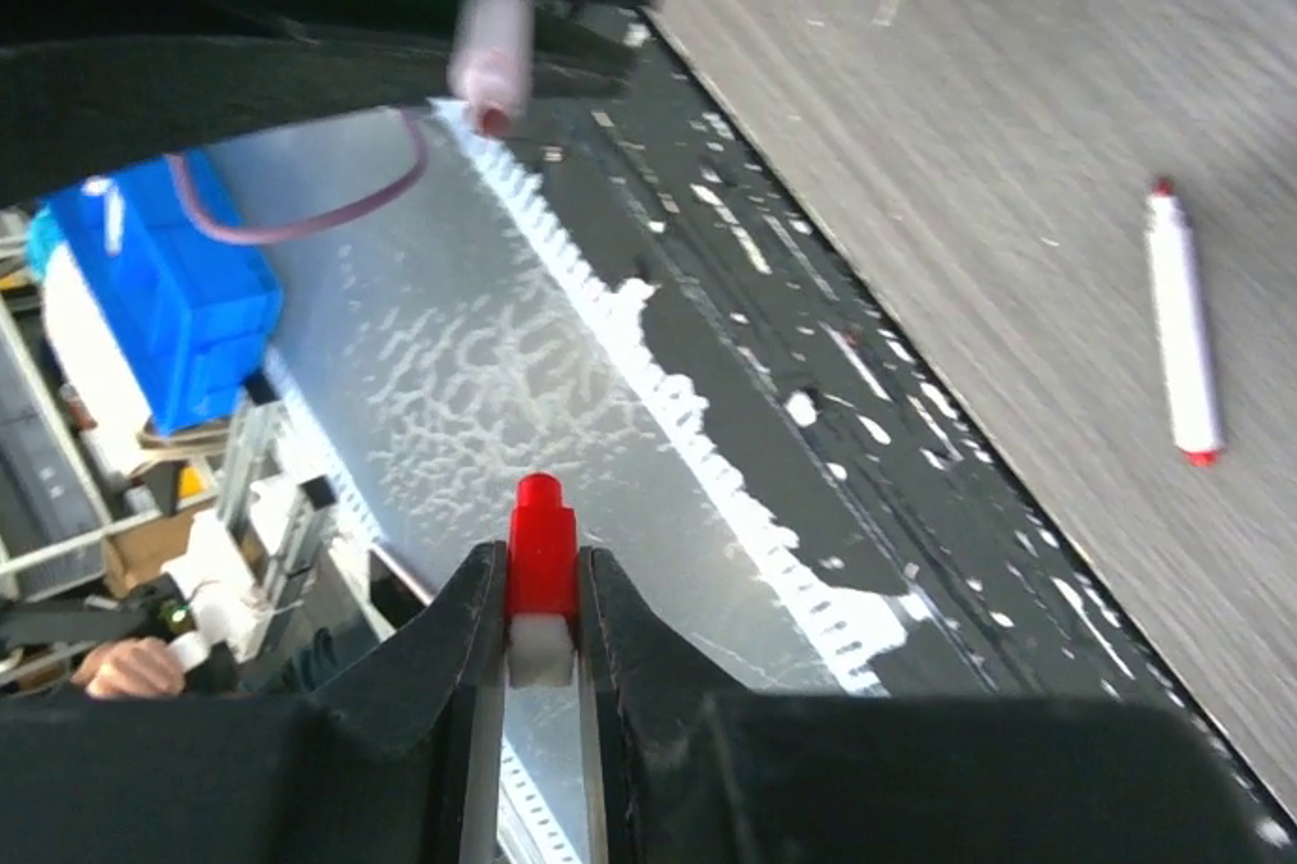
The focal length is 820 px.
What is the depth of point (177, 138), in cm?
11.6
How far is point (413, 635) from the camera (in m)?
0.097
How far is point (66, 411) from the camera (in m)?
3.707
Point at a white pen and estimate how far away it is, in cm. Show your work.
Pixel: (1173, 264)
Endpoints: (1160, 180), (1202, 465)
Size in the image = √((1202 − 1160)² + (465 − 180)²) = 288 px
Real size ≈ 8.7 cm
Distance = focal length × real size ÷ size in the image = 820 × 8.7 ÷ 288 = 24.8 cm
